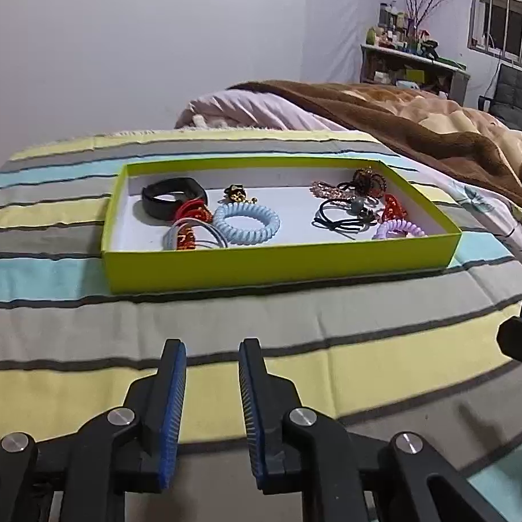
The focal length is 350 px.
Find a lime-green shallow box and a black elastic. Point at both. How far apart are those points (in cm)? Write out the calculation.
Lime-green shallow box: at (303, 252), depth ≈ 22.2 cm
Black elastic: at (157, 208), depth ≈ 29.3 cm
Difference across the image ≈ 11.3 cm
Depth difference = 29.3 − 22.2 = 7.1 cm
Straight-line distance = √(difference across the image² + depth difference²) = √(11.3² + 7.1²) = 13.3 cm
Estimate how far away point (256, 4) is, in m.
1.385
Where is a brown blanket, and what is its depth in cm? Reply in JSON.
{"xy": [442, 128], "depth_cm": 69.3}
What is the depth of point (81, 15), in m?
0.987
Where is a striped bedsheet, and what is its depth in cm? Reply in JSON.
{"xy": [5, 331], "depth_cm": 19.5}
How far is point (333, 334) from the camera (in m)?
0.204
